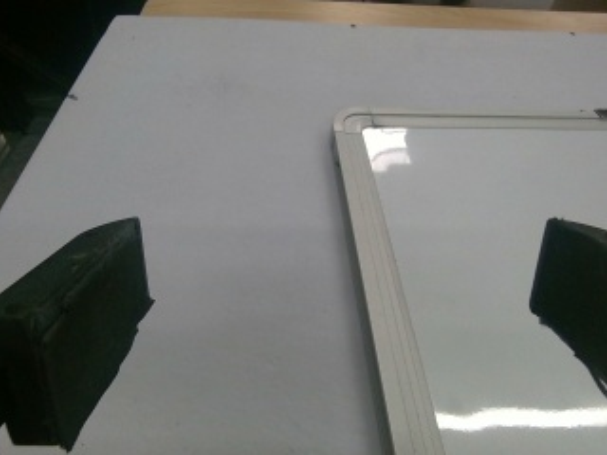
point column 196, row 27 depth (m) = 0.333
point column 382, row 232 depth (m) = 0.193
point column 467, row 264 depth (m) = 0.193
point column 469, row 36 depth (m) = 0.361
